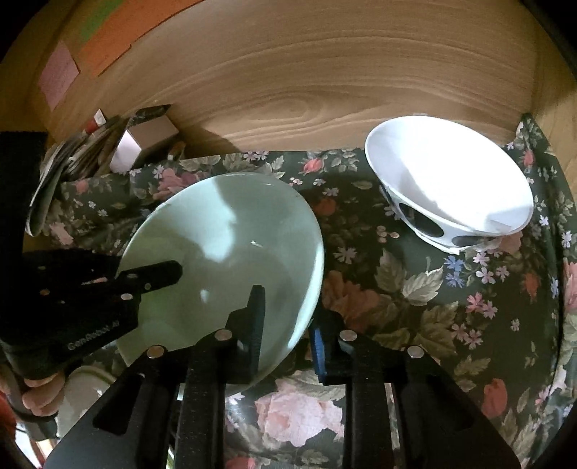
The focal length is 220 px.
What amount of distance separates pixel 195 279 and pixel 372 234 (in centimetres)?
14.0

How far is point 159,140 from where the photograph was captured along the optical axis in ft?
0.681

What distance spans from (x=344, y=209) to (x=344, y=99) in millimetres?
110

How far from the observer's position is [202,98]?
20.1 centimetres

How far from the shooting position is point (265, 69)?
0.547 ft

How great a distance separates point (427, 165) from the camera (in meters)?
0.163

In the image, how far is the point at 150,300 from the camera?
13.6 cm

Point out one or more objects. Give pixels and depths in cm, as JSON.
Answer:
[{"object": "spotted white bowl", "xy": [446, 188], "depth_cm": 15.6}]

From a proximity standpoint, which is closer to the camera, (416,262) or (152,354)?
(152,354)

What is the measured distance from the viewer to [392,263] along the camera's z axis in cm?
13.5

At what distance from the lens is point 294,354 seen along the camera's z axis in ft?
0.397

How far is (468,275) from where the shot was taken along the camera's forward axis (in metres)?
0.110

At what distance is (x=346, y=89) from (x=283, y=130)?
83 millimetres

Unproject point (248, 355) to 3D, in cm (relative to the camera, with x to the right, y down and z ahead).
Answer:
(-1.2, 4.1, 7.1)

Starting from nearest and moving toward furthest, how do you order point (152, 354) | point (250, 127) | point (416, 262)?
point (152, 354) < point (416, 262) < point (250, 127)

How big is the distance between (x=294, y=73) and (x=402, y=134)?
114mm

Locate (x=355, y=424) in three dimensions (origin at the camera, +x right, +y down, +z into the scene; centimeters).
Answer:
(1.9, 4.7, 4.0)

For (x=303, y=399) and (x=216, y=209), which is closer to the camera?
(x=303, y=399)
